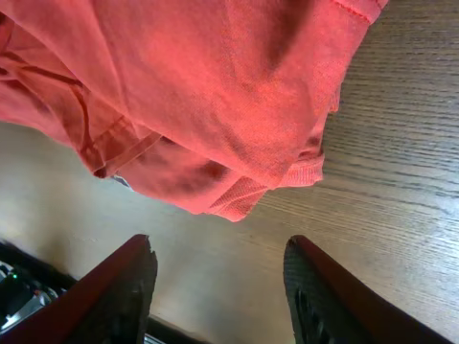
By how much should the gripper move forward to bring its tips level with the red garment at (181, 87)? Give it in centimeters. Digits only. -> 6.8
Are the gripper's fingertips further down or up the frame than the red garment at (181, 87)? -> down
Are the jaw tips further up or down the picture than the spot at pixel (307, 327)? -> up
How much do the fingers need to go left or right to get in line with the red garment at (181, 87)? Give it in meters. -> left: 0.017
